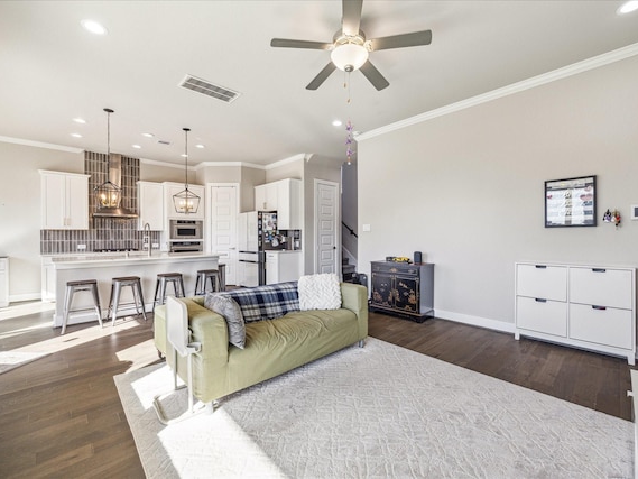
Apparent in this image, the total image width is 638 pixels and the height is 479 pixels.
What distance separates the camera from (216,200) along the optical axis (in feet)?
23.6

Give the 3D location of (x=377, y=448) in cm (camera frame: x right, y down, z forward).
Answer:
(35, 124, 174)

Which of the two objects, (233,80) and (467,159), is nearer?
(233,80)

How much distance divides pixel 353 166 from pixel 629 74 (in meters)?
5.70

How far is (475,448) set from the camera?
1.74m

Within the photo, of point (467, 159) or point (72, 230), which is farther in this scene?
point (72, 230)

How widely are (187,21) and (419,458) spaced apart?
142 inches

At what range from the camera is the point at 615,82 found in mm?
2983

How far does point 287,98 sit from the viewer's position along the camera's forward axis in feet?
12.8

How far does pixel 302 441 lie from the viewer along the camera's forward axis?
5.90 feet

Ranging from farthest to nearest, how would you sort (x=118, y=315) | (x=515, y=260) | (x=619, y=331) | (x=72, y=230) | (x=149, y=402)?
(x=72, y=230) → (x=118, y=315) → (x=515, y=260) → (x=619, y=331) → (x=149, y=402)

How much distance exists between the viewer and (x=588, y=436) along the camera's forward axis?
182 centimetres

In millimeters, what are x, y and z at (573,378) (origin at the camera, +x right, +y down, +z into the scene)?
(2213, 1208, 2547)

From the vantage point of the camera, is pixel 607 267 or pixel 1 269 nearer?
pixel 607 267

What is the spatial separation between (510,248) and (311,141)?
3864 millimetres

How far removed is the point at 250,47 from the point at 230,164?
4.65 m

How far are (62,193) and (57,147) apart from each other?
969 mm

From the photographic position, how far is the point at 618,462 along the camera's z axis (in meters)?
1.62

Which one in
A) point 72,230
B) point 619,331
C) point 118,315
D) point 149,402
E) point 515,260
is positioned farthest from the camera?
point 72,230

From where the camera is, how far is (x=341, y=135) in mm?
5375

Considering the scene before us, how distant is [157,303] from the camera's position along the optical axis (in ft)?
15.3

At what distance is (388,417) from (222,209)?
6212mm

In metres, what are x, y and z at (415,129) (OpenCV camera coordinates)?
(1.52, -1.73, 4.60)
